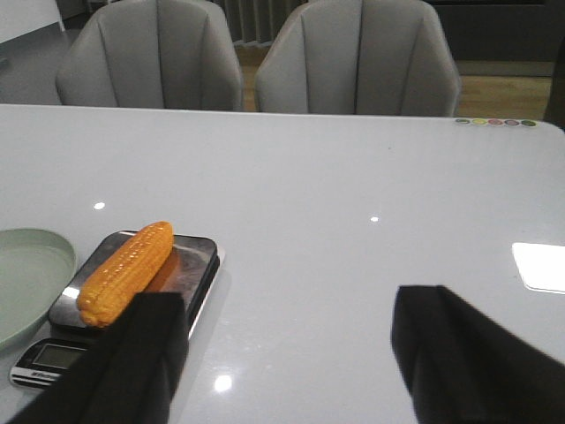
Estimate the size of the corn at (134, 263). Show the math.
Actual size ≈ 12.8 cm
Endpoints: (82, 318), (171, 226)
Size in pixels = √((171 − 82)² + (318 − 226)²) = 128 px
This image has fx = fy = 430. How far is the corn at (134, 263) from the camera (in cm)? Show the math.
Depth = focal length × actual size / size in pixels = 430 × 12.8 / 128 = 43.0 cm
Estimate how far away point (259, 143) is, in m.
0.78
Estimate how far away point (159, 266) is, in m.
0.45
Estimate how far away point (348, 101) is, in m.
1.13
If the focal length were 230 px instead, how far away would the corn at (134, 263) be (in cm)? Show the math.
Depth = focal length × actual size / size in pixels = 230 × 12.8 / 128 = 23.0 cm
